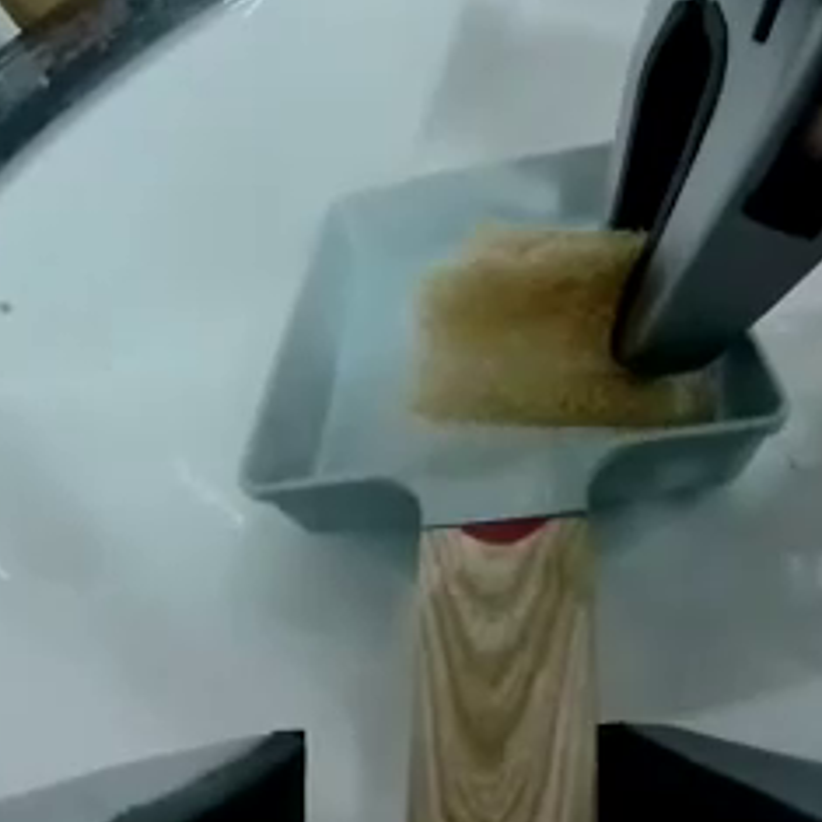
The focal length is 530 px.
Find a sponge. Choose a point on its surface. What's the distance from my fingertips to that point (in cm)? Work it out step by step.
Where the fingertips would meet: at (487, 724), depth ~ 11.0 cm
Sponge: at (512, 323), depth ~ 13.8 cm
Ahead = object depth - fingertip depth = 13.8 - 11.0 = 2.8 cm
Right of the fingertips ~ 0.8 cm
Down from the fingertips ~ -9.6 cm
Total distance = sqrt(ahead**2 + right**2 + down**2) = sqrt(2.8**2 + 0.8**2 + (-9.6)**2) = 10.0 cm
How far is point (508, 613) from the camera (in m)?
0.097
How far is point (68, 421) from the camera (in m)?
0.195
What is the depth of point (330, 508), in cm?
15.8
